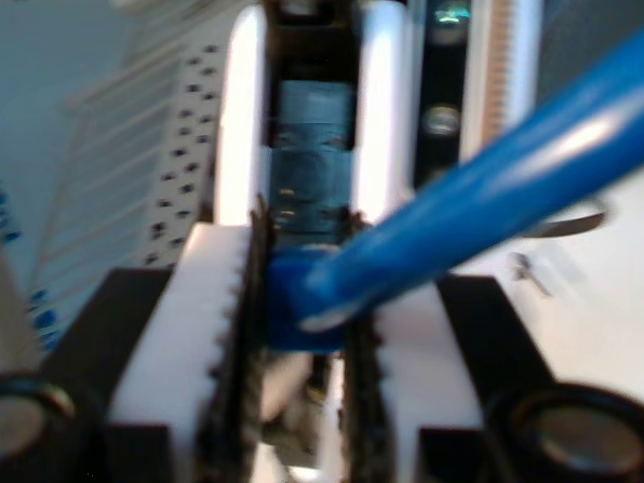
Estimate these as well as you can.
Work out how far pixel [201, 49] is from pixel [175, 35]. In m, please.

About 0.128 meters

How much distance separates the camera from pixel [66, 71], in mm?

About 2938 millimeters

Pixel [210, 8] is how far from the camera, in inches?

About 118.4 inches

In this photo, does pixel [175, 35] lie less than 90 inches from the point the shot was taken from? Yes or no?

No

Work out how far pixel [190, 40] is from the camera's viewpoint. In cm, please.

About 298.9 centimeters

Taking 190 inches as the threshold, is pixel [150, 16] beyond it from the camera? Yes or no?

No

